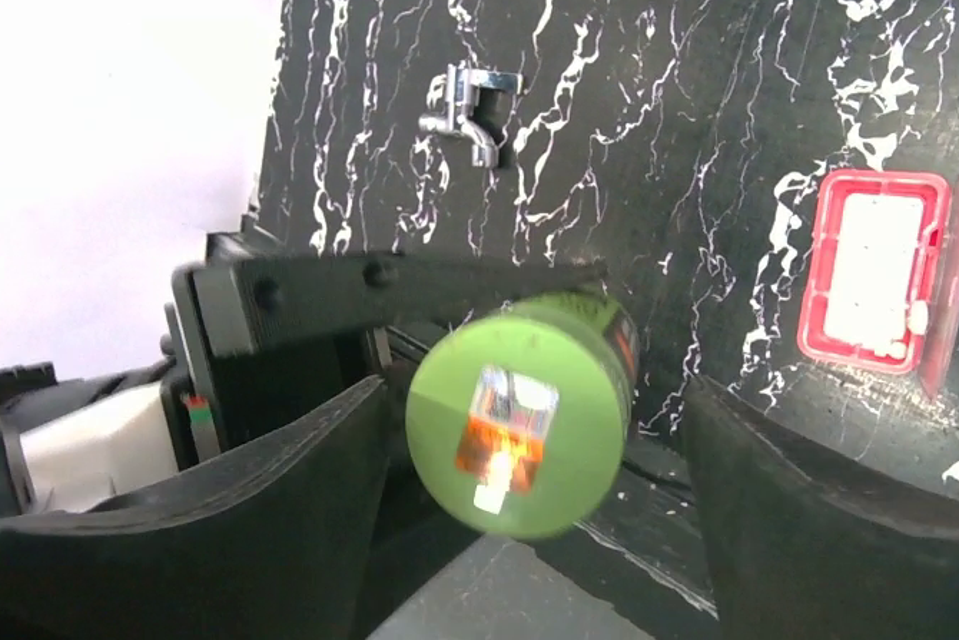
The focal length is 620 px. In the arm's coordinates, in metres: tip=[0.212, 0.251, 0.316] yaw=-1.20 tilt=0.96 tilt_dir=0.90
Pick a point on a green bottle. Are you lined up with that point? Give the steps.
Green bottle: pixel (523, 384)
Going straight down, the gripper lands at: (535, 387)
Gap right in the image ~ 0.006 m
Gap up in the image ~ 0.003 m
Image right, in the arm's axes = (cos(yaw), sin(yaw)) = (cos(-1.20), sin(-1.20)) = (0.362, -0.932)
Image up, in the arm's axes = (-sin(yaw), cos(yaw)) = (0.932, 0.362)
Move = gap right * image right + gap up * image up = 0.006 * (0.362, -0.932) + 0.003 * (0.932, 0.362) = (0.005, -0.005) m
Target = tip + move = (0.212, 0.251) + (0.005, -0.005) = (0.217, 0.246) m
Length of the move = sqrt(0.005**2 + (-0.005)**2) = 0.007 m
Lined up (within 0.02 m)? 0.007 < 0.02, so yes
